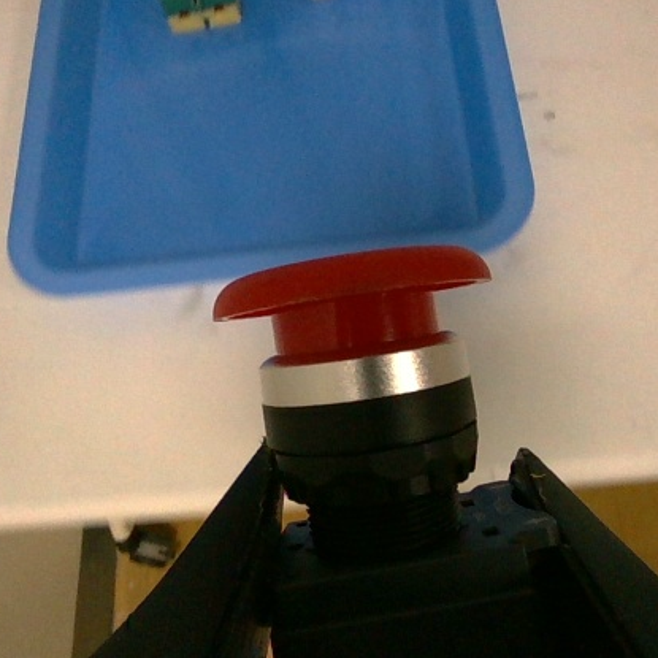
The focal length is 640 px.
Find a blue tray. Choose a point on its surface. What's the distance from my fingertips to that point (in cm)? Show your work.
Where the fingertips would meet: at (386, 445), depth ≈ 10.2 cm
Blue tray: at (351, 121), depth ≈ 32.8 cm
Forward = object depth − fingertip depth = 32.8 − 10.2 = 22.6 cm
Right of the fingertips ≈ 0.2 cm
Down from the fingertips ≈ -12.0 cm
Straight-line distance = √(forward² + right² + down²) = √(22.6² + 0.2² + (-12.0)²) = 25.6 cm
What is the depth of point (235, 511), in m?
0.079
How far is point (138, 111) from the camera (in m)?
0.341
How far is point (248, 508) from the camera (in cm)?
7.9
